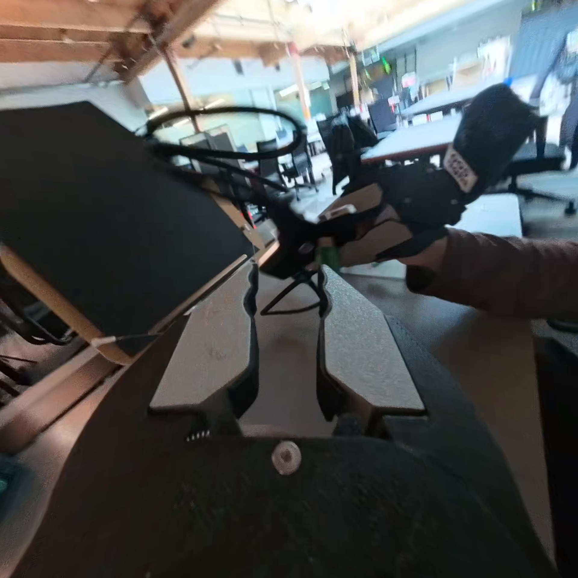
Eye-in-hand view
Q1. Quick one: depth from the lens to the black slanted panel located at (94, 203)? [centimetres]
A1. 36.6cm

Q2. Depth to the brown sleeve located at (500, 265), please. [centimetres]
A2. 29.3cm

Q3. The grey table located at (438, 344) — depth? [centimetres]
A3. 31.5cm

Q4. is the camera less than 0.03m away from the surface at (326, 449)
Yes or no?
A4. no

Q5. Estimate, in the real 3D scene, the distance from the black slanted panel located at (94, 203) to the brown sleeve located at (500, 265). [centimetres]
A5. 56.3cm

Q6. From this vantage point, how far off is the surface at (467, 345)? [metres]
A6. 0.302m

